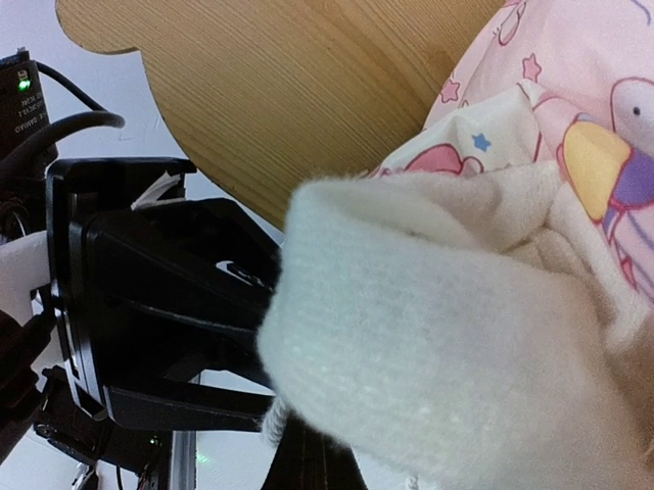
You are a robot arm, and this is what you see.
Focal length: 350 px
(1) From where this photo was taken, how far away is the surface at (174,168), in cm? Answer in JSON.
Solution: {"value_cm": 13.3}
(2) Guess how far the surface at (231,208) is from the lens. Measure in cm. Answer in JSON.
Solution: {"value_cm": 12.8}
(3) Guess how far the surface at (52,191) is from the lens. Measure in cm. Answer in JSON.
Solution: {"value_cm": 8.7}
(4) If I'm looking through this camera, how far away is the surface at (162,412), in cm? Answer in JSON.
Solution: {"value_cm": 9.6}
